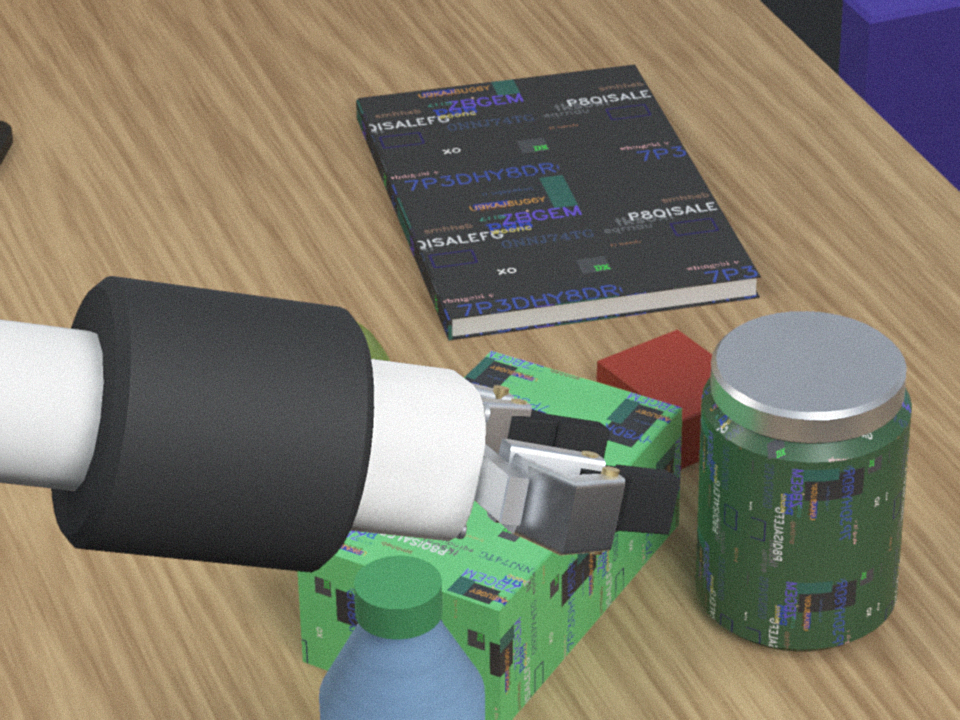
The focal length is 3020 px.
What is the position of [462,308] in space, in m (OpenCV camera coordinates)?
(-0.008, -0.025, 1.447)

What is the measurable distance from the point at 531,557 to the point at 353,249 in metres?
0.36

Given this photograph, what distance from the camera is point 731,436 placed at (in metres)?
1.20

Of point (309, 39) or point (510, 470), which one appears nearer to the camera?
point (510, 470)

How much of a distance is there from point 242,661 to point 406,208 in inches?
13.82

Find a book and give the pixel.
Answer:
[551, 202]

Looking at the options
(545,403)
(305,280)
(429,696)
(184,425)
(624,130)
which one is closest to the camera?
(184,425)

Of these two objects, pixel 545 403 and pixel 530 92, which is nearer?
pixel 545 403

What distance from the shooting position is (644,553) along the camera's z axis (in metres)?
1.29

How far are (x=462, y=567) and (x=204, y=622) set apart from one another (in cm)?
13.5

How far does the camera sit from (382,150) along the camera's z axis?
1.58 m

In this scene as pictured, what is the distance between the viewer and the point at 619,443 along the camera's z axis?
126.3 centimetres

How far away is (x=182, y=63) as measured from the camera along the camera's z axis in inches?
66.50

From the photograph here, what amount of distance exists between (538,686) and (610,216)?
0.36 meters

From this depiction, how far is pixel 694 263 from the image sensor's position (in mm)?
1479

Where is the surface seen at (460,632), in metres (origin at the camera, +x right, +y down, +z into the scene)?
(-0.008, 0.107, 1.187)

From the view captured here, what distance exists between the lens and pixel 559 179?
1.55 m

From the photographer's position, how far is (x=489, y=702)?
119.9 centimetres
